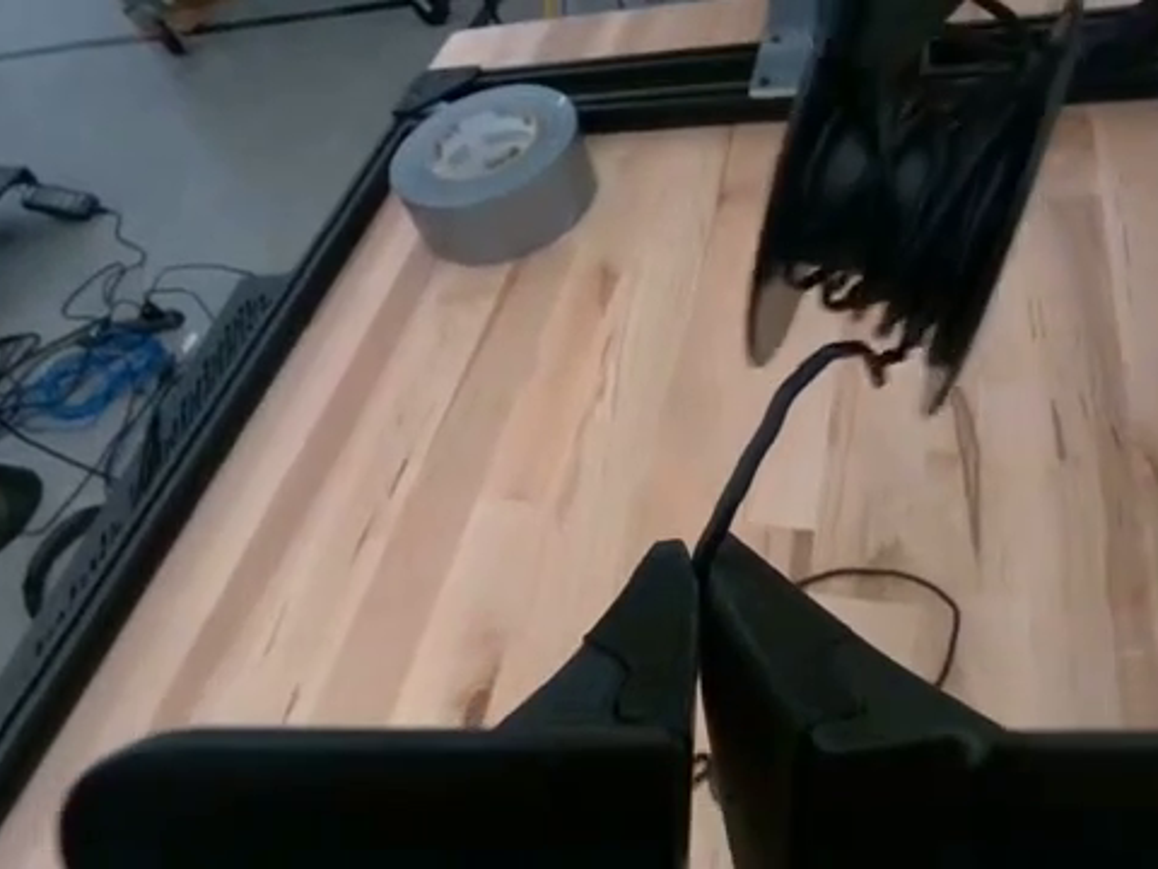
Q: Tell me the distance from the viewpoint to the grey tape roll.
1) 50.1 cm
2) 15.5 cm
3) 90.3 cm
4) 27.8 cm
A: 1) 50.1 cm
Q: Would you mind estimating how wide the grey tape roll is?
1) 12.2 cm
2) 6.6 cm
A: 1) 12.2 cm
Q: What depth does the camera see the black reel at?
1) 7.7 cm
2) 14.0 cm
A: 2) 14.0 cm
